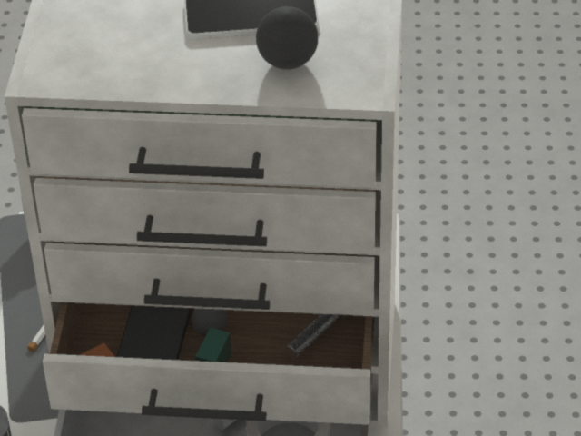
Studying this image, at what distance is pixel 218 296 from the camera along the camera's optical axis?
2.16 metres

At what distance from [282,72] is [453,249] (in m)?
1.65

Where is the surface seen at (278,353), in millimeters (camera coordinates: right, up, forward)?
(-15, -164, 2259)

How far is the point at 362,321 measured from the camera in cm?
229.3

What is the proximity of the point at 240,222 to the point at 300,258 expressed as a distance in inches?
3.44

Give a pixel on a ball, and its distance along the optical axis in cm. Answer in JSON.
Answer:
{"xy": [209, 320], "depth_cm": 225.1}

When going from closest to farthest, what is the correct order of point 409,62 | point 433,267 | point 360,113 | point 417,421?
point 360,113 < point 417,421 < point 433,267 < point 409,62

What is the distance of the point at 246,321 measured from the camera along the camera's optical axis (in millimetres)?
2298

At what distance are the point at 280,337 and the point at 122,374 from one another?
224mm

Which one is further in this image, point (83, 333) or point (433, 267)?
point (433, 267)

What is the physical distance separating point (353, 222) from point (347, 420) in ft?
0.85

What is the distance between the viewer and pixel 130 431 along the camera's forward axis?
90.99 inches

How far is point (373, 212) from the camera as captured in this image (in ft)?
6.71

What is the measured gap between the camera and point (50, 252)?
2.13 metres

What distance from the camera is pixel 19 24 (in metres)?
4.12

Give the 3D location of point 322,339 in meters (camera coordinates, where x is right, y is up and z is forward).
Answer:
(0.039, -0.147, 2.274)

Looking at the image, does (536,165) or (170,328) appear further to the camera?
(536,165)

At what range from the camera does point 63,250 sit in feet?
6.98
